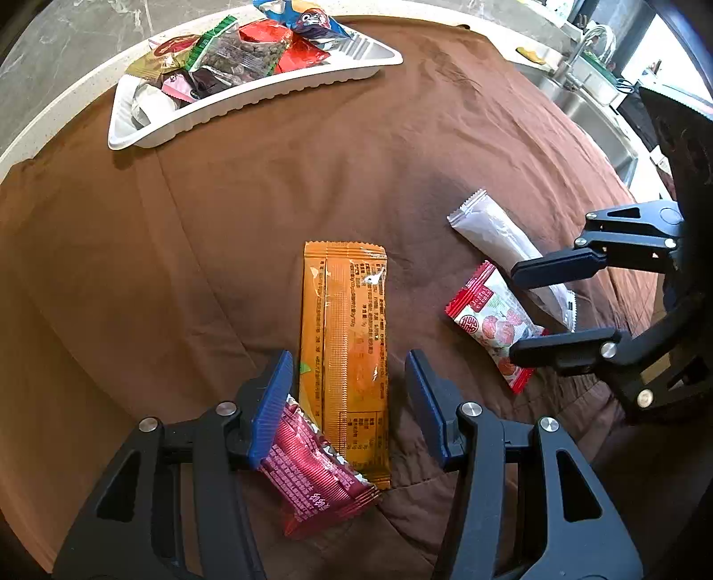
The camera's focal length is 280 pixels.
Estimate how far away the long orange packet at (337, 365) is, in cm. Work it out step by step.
Physical span ≈ 4.4 cm
Edges: (300, 366), (385, 364)
Span in the image = sqrt((385 - 300)^2 + (366 - 364)^2) = 85 px
Depth = focal length * physical span / span in the image = 280 * 4.4 / 85 = 14.5 cm
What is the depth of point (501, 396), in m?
0.15
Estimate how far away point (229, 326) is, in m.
0.14
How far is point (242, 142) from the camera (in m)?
0.19
